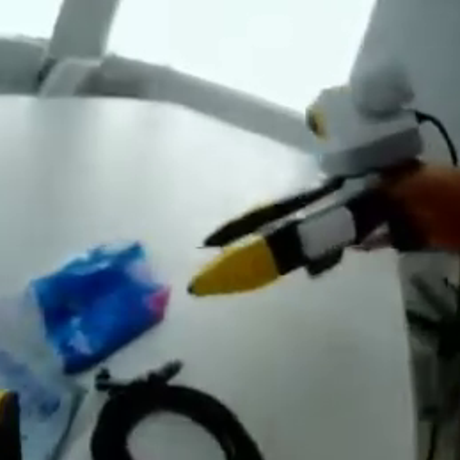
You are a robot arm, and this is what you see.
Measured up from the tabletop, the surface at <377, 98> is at 231 millimeters.
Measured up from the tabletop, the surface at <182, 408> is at 0 millimeters.
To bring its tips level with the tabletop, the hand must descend 115 millimeters.
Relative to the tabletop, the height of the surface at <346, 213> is 159 millimeters.
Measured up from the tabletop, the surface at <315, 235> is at 142 millimeters.
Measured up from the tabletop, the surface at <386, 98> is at 234 millimeters.
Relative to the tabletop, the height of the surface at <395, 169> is 192 millimeters.
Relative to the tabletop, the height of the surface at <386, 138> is 209 millimeters.
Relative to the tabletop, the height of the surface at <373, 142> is 202 millimeters.
